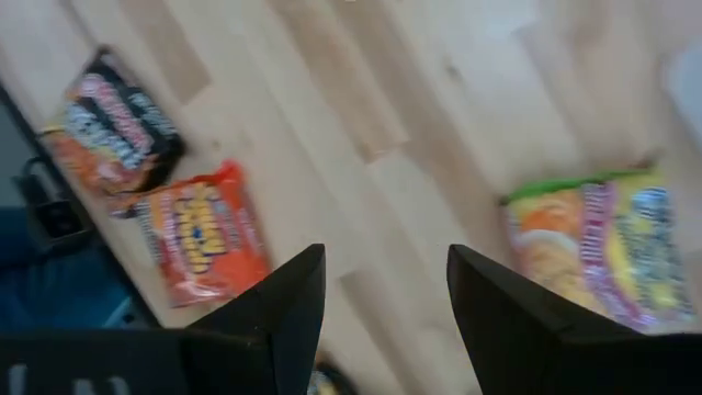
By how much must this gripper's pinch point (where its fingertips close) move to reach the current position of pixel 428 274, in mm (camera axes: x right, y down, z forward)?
(57, 49, 219)

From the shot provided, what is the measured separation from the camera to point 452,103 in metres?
0.292

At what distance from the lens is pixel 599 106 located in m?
0.266

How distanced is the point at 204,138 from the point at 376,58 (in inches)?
7.45

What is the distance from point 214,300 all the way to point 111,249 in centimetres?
16.4

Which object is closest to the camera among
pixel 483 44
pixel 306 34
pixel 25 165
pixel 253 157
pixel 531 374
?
pixel 531 374

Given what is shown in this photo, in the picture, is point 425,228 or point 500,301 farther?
point 425,228

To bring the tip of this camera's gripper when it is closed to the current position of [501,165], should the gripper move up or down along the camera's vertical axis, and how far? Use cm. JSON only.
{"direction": "up", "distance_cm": 4.9}

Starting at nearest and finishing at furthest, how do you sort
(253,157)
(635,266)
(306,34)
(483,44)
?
(635,266) < (483,44) < (306,34) < (253,157)

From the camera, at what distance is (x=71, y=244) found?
39.2 centimetres

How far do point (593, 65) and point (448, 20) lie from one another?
0.114 metres

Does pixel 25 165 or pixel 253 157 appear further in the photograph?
pixel 25 165

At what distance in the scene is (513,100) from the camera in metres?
0.280

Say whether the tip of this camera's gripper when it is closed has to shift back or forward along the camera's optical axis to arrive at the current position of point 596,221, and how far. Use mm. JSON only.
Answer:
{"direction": "forward", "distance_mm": 141}

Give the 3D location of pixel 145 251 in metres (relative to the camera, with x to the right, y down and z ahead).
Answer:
(-0.242, 0.057, 0.406)

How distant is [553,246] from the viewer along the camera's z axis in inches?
10.21

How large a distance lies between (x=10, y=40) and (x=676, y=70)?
632 millimetres

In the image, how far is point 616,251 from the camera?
24.8 cm

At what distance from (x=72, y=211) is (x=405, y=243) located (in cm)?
37.6

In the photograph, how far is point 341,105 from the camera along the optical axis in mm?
316

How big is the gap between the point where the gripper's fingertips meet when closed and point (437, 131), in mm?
214

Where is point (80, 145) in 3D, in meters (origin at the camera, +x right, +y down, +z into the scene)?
(-0.276, -0.057, 0.352)

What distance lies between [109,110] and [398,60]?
282 mm

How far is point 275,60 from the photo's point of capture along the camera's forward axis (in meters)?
0.322

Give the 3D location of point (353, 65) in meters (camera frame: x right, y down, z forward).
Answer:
(-0.002, -0.118, 0.306)

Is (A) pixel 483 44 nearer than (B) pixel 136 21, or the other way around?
(A) pixel 483 44

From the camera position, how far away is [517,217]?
26.6 cm
